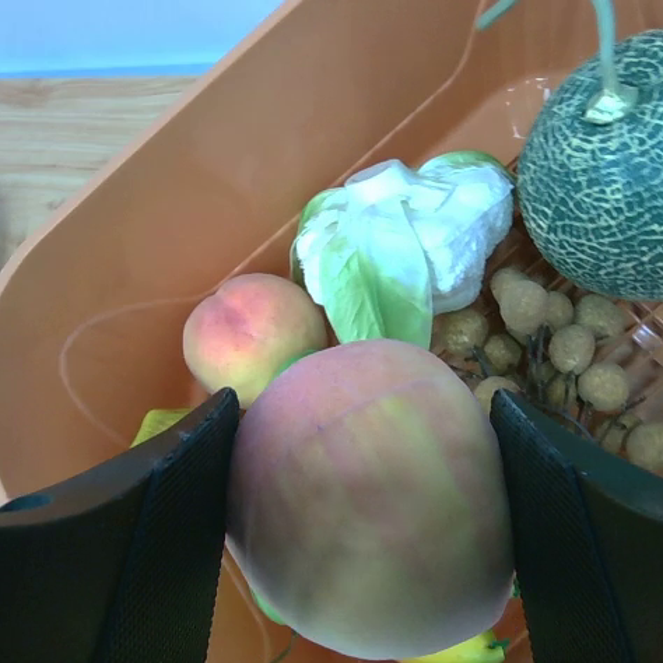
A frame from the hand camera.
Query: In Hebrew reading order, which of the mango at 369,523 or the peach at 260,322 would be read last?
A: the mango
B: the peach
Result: B: the peach
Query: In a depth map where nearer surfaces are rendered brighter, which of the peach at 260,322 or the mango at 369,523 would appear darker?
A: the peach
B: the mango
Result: A: the peach
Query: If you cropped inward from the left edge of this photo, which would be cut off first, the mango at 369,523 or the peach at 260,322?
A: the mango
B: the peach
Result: B: the peach
